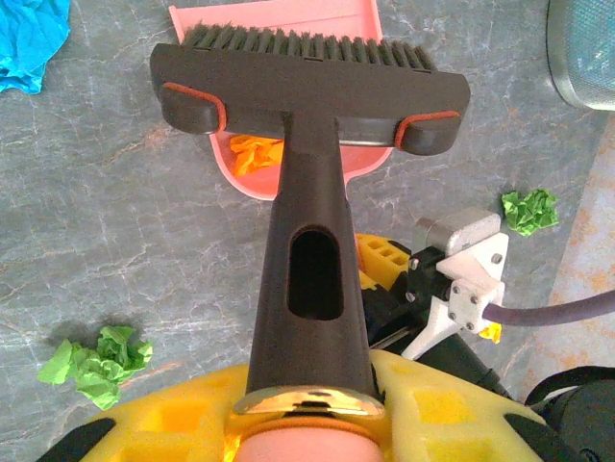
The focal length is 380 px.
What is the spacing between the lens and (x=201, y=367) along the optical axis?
30.0 cm

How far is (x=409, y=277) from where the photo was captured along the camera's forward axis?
0.624 feet

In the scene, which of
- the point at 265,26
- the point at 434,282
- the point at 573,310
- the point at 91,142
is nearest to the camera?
the point at 573,310

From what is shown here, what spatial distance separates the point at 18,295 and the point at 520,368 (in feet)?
2.070

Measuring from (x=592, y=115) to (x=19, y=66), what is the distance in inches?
23.31

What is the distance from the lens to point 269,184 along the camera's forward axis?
0.271 metres

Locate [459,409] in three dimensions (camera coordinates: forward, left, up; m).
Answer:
(0.068, -0.028, -0.032)

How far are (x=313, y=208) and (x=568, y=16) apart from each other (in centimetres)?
43.1

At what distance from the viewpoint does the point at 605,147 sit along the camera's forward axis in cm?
51.8

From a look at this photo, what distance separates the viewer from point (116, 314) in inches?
10.12

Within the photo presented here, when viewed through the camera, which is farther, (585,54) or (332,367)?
(585,54)

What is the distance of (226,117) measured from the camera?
150 millimetres

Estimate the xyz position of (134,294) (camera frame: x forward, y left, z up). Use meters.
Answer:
(0.259, 0.116, -0.043)

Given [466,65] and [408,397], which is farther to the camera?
[466,65]

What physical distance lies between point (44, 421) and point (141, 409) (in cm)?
25.4

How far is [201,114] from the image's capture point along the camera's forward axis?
14.7 cm

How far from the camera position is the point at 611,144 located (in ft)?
1.710
